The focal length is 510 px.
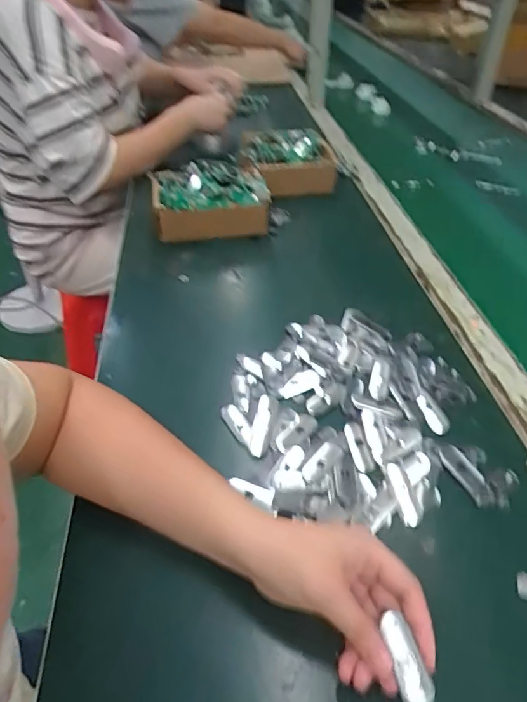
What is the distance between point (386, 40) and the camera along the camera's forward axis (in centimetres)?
171.8

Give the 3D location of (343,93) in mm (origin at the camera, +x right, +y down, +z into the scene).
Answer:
(206, -667, 1311)

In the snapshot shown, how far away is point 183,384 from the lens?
35.36 inches

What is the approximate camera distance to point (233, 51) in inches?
57.31

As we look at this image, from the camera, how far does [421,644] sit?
0.998 ft

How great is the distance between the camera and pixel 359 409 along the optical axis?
19.32 inches

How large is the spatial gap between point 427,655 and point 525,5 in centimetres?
143.3

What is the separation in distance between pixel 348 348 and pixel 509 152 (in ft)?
2.60

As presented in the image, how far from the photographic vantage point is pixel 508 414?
1.600 ft

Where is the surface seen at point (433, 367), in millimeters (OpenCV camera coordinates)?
(176, 17, 524)

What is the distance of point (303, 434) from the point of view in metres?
0.47

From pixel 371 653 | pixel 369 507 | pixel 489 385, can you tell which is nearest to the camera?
pixel 371 653

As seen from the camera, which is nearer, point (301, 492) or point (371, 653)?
point (371, 653)

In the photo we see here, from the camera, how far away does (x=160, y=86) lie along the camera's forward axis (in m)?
1.10

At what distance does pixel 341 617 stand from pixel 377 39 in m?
1.97

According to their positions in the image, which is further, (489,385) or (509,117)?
(509,117)

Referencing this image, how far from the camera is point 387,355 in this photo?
54.5 centimetres

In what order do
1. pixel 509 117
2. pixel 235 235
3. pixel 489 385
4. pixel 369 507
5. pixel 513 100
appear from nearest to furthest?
pixel 369 507
pixel 489 385
pixel 235 235
pixel 509 117
pixel 513 100

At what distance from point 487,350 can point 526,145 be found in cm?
73.8

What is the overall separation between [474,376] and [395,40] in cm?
156.2

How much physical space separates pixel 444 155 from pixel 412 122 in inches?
7.71

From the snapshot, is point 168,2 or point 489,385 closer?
point 489,385

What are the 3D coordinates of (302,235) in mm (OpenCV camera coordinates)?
(59, -176, 769)
